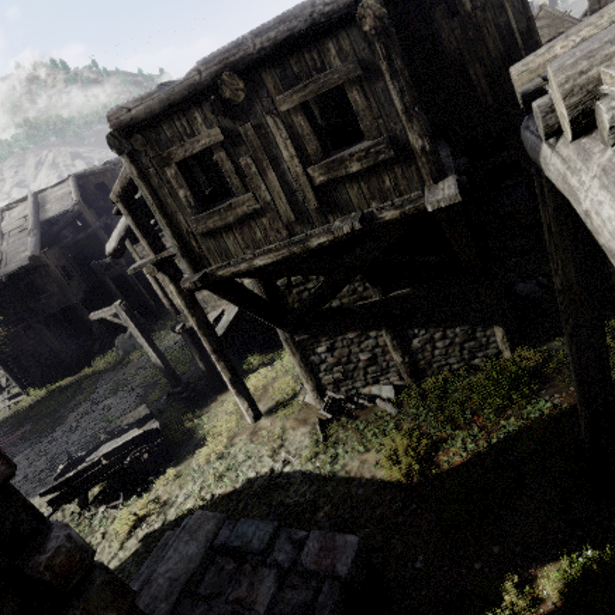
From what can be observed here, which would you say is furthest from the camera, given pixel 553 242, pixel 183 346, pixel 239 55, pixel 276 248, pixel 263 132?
pixel 183 346

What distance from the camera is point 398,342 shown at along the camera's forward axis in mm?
10654

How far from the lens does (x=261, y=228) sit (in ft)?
25.3

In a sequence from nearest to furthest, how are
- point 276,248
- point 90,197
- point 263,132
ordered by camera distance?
point 263,132 < point 276,248 < point 90,197

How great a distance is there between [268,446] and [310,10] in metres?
9.72

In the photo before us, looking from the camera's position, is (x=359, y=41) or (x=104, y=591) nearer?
(x=104, y=591)

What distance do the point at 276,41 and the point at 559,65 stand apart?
16.2ft

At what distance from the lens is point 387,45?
19.3 feet

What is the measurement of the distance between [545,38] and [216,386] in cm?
3904

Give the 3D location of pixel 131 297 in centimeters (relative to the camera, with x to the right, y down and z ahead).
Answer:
(-1176, -81, 3160)

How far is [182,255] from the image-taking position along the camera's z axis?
8246mm

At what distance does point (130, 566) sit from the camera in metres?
10.5

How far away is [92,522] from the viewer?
12.9 meters

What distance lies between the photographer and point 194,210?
776cm

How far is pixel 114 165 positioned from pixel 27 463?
714 inches

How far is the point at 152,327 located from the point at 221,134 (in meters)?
23.6

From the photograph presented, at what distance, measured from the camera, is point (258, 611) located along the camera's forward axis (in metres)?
6.50

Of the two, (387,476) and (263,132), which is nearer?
(263,132)

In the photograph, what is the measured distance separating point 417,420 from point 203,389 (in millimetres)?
9650

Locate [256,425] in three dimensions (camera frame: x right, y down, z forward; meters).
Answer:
(-1.38, 3.26, 13.14)

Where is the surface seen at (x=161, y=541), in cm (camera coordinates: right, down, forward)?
(-292, 469, 986)

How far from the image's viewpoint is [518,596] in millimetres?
5749

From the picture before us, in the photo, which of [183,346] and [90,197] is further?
[90,197]
